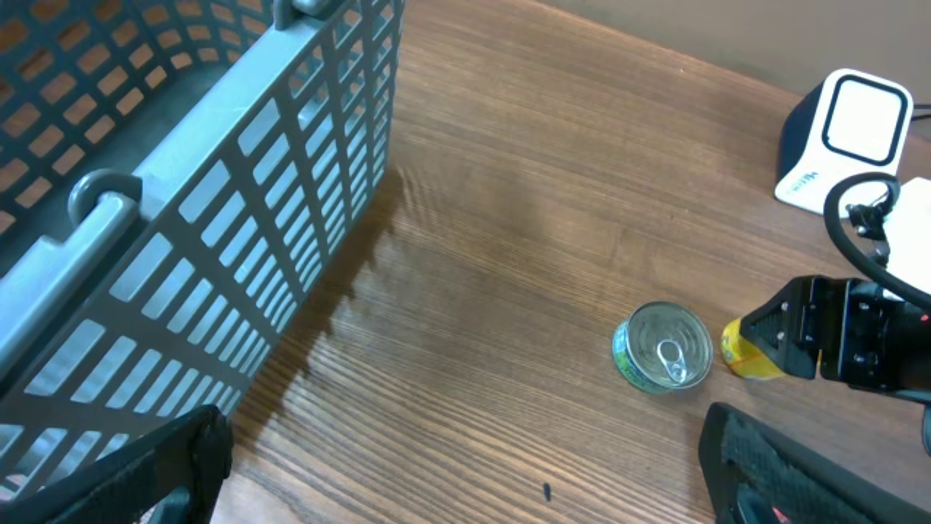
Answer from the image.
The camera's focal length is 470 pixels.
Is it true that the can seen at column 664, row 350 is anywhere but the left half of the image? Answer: yes
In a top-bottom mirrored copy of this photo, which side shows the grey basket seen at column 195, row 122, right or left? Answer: left
